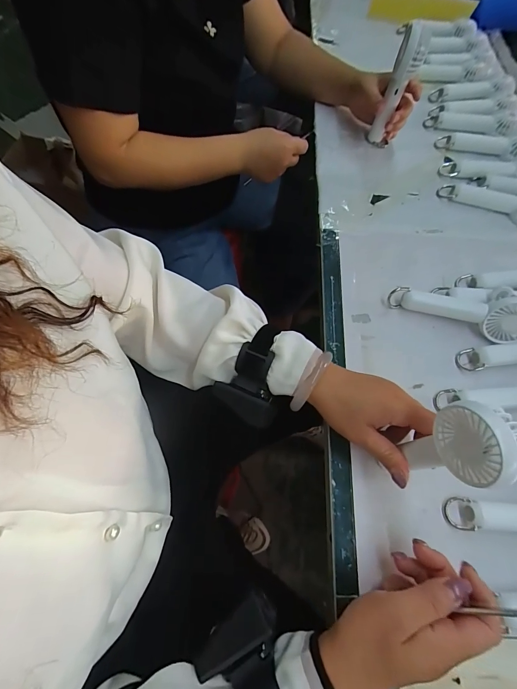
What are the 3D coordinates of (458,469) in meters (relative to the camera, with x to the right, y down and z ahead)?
(0.147, 0.092, 0.236)

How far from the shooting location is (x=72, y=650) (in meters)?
0.172

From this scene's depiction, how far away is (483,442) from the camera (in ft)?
0.698

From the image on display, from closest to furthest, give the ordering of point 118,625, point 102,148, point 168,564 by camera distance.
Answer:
1. point 118,625
2. point 168,564
3. point 102,148

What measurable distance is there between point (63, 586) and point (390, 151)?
2.197 feet

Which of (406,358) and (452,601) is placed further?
(406,358)

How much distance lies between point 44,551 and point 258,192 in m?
0.699

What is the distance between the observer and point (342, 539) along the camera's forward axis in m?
0.305

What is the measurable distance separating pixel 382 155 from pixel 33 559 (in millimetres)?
647

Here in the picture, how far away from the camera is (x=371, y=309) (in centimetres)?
41.2

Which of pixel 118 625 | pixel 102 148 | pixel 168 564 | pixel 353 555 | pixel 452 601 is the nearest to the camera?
pixel 452 601

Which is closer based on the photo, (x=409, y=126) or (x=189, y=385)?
(x=189, y=385)

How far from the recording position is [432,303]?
1.315ft

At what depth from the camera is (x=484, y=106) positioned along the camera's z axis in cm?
58.9

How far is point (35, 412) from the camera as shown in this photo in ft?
0.579

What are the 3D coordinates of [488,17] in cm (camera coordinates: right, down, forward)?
(52.2, -74.1, 72.9)

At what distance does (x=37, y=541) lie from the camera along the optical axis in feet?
0.569

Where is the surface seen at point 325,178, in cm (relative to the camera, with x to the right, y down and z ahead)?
(10.8, -26.8, 51.9)

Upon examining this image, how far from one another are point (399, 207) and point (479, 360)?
0.258 meters

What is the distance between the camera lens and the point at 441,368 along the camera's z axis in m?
0.387

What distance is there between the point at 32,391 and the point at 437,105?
781mm

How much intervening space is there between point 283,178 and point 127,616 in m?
0.709

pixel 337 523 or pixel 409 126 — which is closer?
pixel 337 523
